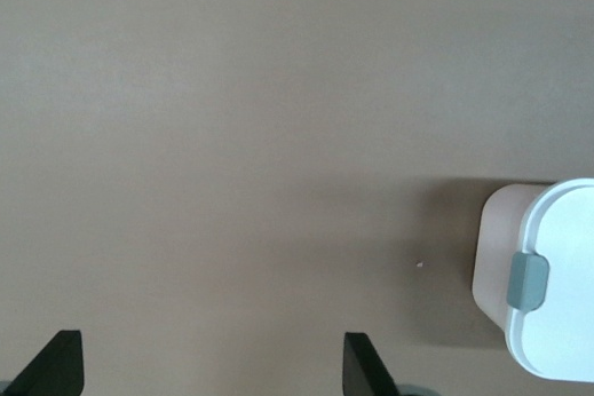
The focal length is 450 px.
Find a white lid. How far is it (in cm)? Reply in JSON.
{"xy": [555, 339], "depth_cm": 50.7}
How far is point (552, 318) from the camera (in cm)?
50.3
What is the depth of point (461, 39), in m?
0.607
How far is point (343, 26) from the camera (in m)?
0.604
